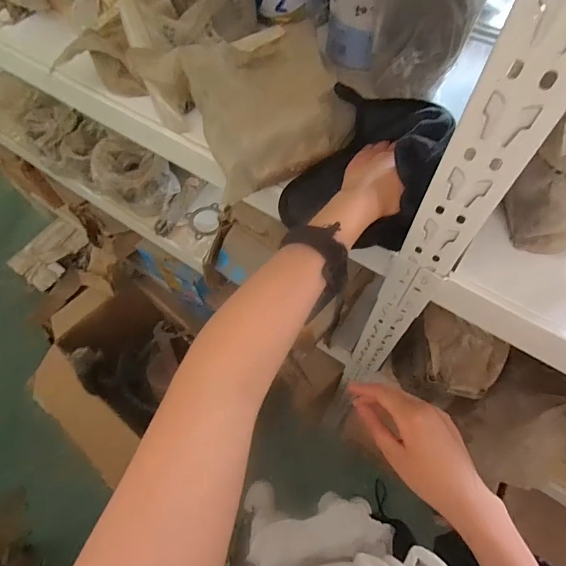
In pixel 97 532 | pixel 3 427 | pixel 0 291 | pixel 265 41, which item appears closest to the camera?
pixel 97 532

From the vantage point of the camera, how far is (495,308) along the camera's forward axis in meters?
0.366

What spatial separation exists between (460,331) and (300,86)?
0.382 meters

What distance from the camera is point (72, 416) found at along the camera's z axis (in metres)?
1.090

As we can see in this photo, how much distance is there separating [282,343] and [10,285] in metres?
1.825

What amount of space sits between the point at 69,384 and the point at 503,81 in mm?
1221

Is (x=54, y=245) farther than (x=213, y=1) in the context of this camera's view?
Yes

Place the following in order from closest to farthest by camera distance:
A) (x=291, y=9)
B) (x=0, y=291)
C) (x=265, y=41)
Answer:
(x=265, y=41) → (x=291, y=9) → (x=0, y=291)

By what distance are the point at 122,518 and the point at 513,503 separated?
29.74 inches

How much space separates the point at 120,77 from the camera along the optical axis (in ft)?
1.594

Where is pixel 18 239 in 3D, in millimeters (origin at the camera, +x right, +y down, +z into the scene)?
(-1365, -224, 1987)

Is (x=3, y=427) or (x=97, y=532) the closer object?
(x=97, y=532)

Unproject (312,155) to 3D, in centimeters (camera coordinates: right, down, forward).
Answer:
(3.2, -13.8, 41.5)

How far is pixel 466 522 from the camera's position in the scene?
1.031 feet

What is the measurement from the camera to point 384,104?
0.433 meters

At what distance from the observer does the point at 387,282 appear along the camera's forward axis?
43.6 centimetres

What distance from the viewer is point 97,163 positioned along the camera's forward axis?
2.458 ft

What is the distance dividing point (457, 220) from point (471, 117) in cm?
9.0

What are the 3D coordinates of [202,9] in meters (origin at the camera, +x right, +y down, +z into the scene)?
(-0.095, -0.323, 0.454)

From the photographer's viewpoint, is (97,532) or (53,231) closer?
(97,532)

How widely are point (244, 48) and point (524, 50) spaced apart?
31.2 centimetres

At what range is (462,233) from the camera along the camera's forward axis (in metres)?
0.318

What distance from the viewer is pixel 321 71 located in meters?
0.413
